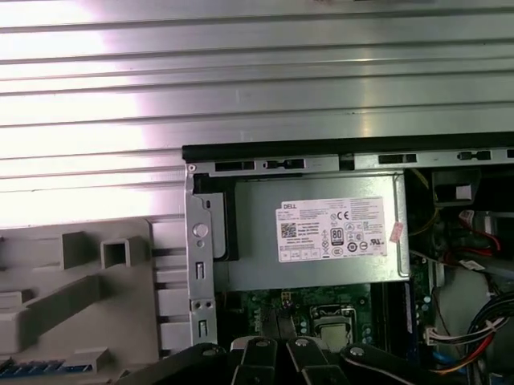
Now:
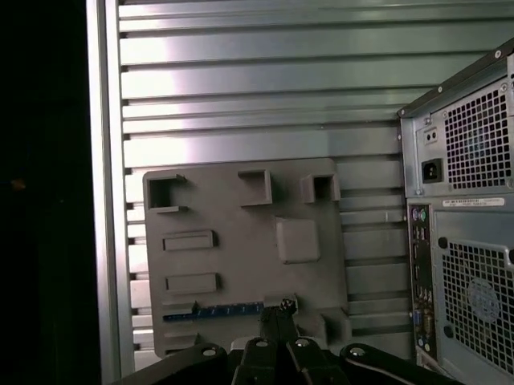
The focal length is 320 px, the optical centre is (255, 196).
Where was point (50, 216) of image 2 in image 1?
out of view
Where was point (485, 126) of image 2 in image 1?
hidden
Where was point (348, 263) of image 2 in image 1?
[163, 319]
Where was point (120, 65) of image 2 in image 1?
out of view
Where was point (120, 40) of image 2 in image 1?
out of view
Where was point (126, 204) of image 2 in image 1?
out of view
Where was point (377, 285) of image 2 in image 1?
[191, 341]
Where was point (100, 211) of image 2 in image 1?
out of view
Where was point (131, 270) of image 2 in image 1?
out of view
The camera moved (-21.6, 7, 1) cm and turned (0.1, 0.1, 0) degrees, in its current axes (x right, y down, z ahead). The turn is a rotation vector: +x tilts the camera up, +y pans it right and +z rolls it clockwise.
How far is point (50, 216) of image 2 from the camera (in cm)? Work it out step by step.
In image 1: out of view, so can't triangulate
Depth by eye: about 114.5 cm
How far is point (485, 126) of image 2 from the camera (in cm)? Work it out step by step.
In image 1: hidden, so can't triangulate
Depth by eye: about 25.0 cm
